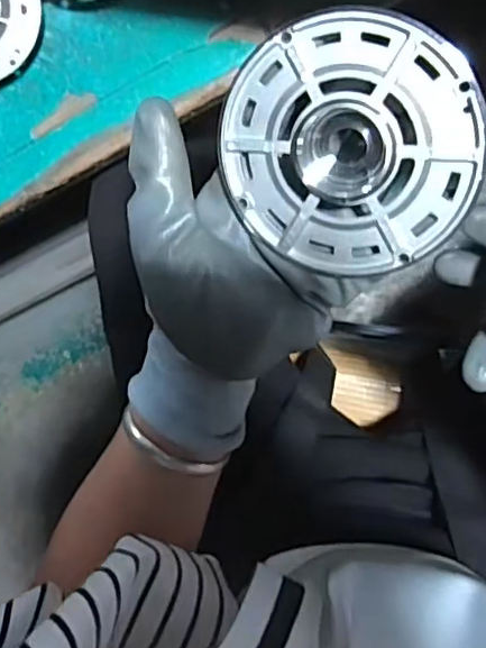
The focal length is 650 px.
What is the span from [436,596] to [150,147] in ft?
0.836

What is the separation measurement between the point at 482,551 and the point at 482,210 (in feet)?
0.772

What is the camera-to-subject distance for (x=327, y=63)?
9.96 inches

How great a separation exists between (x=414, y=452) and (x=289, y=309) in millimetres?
266

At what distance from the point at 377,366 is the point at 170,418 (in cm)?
33.9

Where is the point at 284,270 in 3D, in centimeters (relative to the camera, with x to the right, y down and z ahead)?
(1.9, -2.6, 29.4)

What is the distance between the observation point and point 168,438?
0.326 m

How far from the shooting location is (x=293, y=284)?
0.964 feet

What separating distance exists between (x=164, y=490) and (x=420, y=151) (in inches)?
8.18

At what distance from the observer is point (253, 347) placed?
30.4cm

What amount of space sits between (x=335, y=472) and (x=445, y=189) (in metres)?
0.301

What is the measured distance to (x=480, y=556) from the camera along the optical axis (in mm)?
435

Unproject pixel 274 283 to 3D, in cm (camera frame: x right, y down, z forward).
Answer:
(1.4, -2.0, 29.4)

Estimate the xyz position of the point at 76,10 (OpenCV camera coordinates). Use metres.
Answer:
(-0.126, -0.239, 0.462)

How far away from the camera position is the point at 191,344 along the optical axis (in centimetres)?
30.5

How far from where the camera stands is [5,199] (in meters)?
0.485

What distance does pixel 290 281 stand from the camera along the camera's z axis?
0.963 feet

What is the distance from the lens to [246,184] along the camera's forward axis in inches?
11.19
